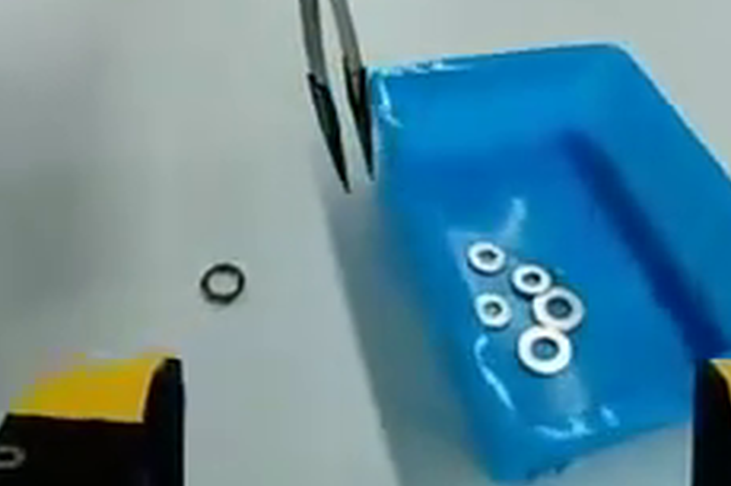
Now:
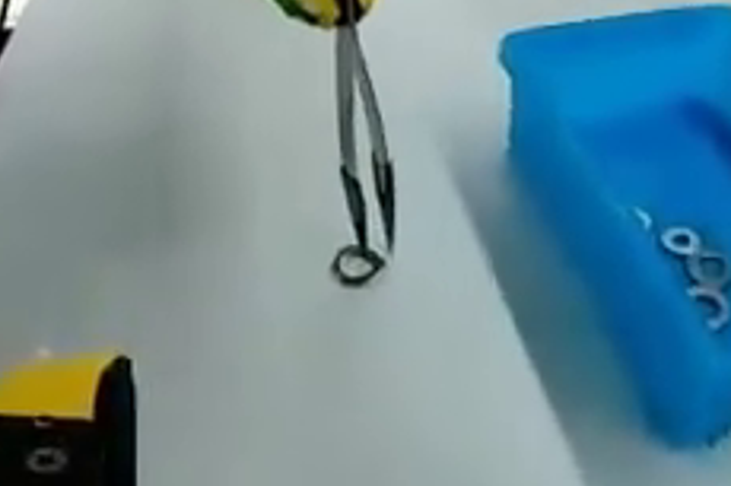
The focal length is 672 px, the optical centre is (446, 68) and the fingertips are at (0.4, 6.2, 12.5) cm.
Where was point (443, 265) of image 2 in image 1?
[299, 288]
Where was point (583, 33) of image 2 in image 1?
[453, 72]
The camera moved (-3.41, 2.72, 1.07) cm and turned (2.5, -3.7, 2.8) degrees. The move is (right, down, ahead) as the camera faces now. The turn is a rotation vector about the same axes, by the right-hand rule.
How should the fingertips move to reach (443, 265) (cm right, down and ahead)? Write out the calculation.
Same point in image 1: (299, 288)
Lens distortion: too large to triangulate
Depth by eye ~ 23.6 cm
Right of the camera ~ -0.1 cm
Down from the camera ~ 7.1 cm
From the fingertips = (right, down, depth) - fingertips = (-0.1, 7.1, 23.6) - (0.4, 6.2, 12.5) = (-0.5, 0.9, 11.1) cm
If I closed now, would that point be between the fingertips? no
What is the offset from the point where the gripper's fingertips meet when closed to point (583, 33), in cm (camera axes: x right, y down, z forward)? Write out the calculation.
Same point in image 1: (453, 72)
Lens distortion: small
Without the rotation = (453, 72) rotated by (-2.5, 3.7, -2.8) degrees = (497, 100)
Shift in x = 497 - 583 = -86 px
Pixels from centre = 497 - 446 = 51 px
Depth = (focal length * move right - pixels from centre * move ahead) / shift = (672 * (-3.41) - 51 * 1.07) / (-86) = (-2291.52 - 54.57) / (-86) = -2346.09 / (-86) = 27.3 cm
Right of the camera = (x - centre x) * depth / focal length = (583 - 446) * 27.3 / 672 = 5.6 cm
Down from the camera = (y - centre y) * depth / focal length = (33 - 68) * 27.3 / 672 = -1.4 cm
From the fingertips = (right, down, depth) - fingertips = (5.6, -1.4, 27.3) - (0.4, 6.2, 12.5) = (5.2, -7.6, 14.8) cm
If I closed now, would that point be between the fingertips? no
